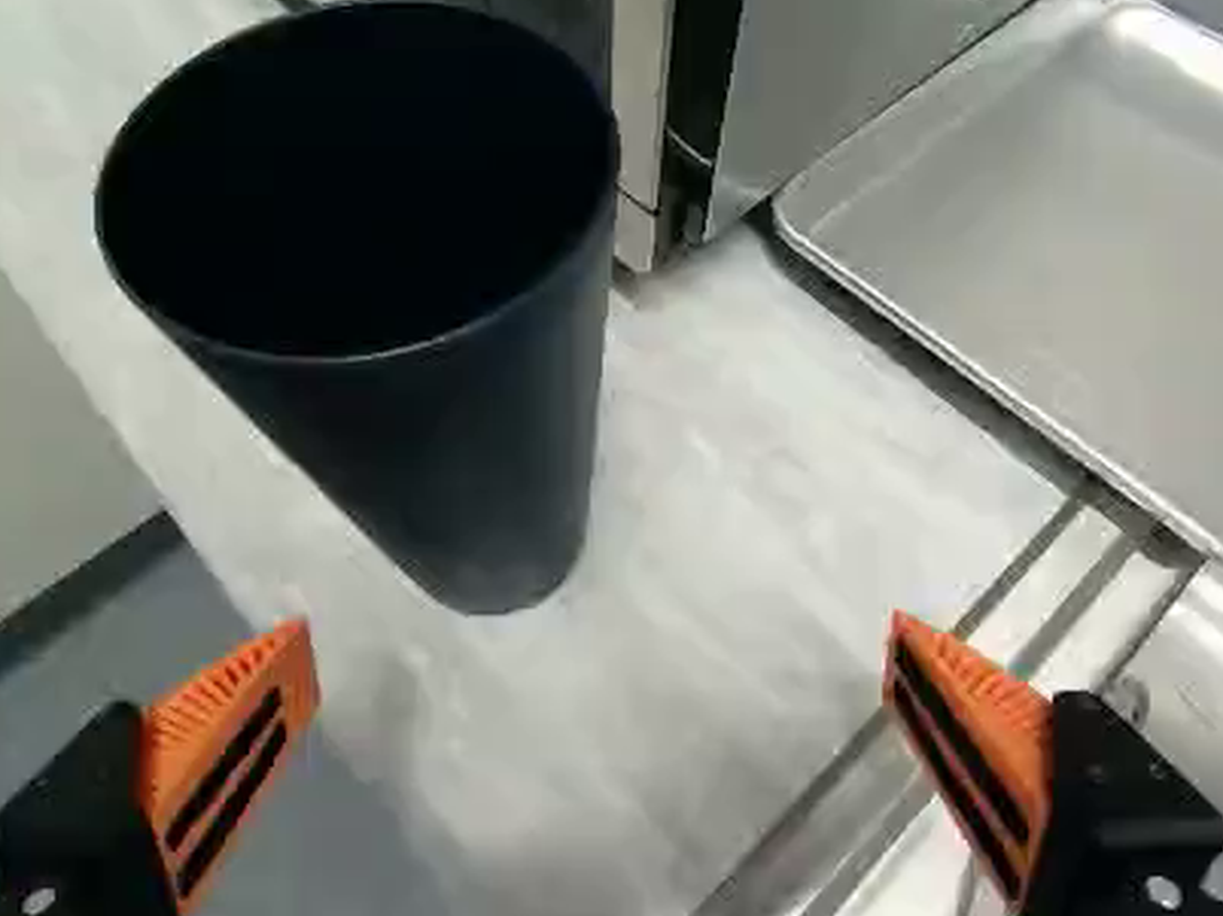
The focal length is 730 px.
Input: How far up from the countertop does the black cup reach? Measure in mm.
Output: Approx. 169mm
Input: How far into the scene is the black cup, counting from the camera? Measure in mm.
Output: Approx. 184mm
